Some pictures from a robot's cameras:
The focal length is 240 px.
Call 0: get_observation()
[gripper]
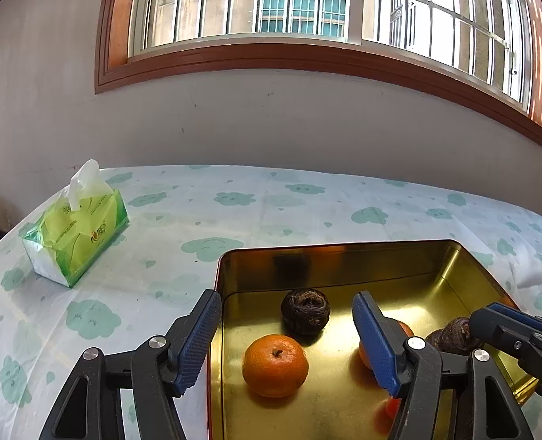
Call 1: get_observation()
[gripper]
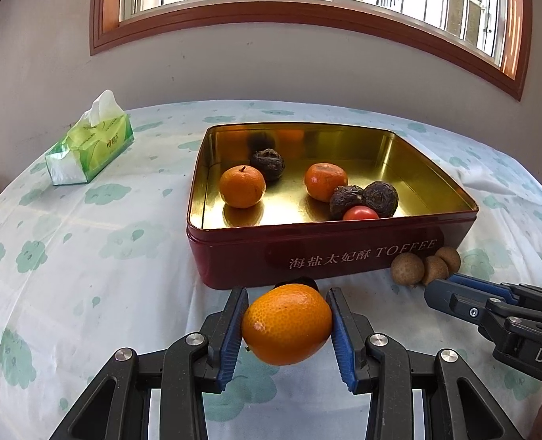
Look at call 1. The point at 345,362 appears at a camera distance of 3.0 inches.
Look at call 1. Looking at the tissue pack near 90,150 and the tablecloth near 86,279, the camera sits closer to the tablecloth.
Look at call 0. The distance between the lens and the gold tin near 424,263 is 8.4 inches.
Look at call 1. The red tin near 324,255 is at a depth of 5.9 inches.
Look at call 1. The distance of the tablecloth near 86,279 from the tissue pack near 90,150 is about 7.7 inches.
